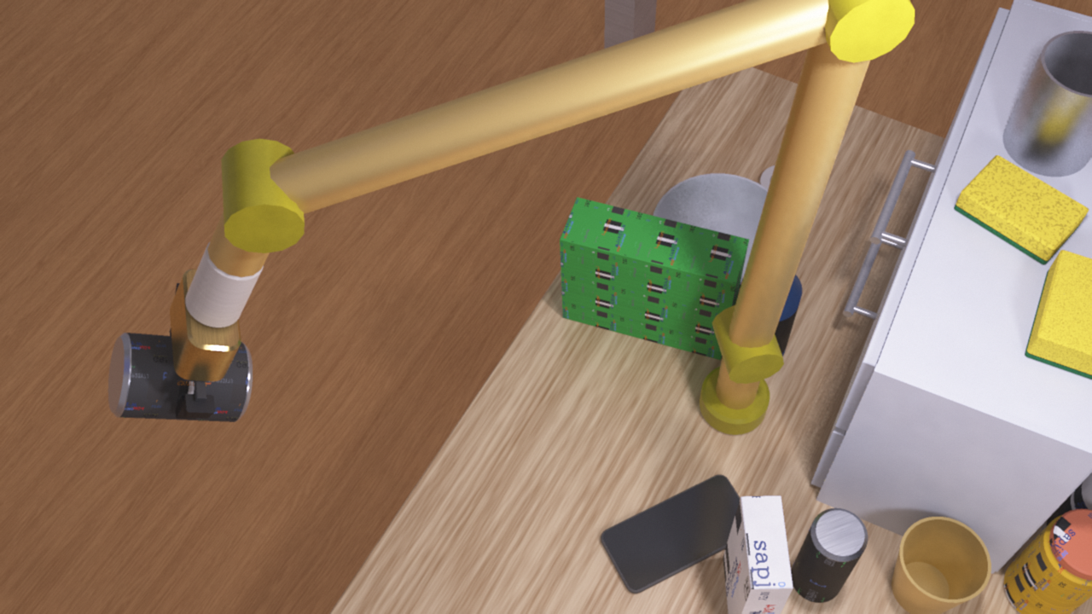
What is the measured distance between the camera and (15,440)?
2203mm

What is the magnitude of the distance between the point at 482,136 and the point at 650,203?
26.19 inches

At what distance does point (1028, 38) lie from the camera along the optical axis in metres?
1.152

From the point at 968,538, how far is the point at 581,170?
5.170 ft

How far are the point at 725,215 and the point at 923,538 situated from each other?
0.472 m

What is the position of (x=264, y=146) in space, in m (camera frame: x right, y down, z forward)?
(-0.209, -0.119, 0.814)

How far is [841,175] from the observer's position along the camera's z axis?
4.693 feet

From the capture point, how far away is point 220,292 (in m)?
0.868

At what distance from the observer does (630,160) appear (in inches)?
99.71

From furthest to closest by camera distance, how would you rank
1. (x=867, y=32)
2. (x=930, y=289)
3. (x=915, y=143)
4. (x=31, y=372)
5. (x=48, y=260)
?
(x=48, y=260) > (x=31, y=372) > (x=915, y=143) > (x=930, y=289) > (x=867, y=32)

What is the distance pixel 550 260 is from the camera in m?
2.391

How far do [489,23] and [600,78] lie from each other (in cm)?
211.3

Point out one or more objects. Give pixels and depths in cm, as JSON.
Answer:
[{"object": "can", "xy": [828, 554], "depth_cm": 102.5}]

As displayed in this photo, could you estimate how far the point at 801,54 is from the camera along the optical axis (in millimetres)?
2693

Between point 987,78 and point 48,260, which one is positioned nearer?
point 987,78

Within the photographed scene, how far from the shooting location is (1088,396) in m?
0.929

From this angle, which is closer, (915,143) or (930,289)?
(930,289)

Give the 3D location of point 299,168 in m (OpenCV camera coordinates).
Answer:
(-0.179, -0.100, 0.796)
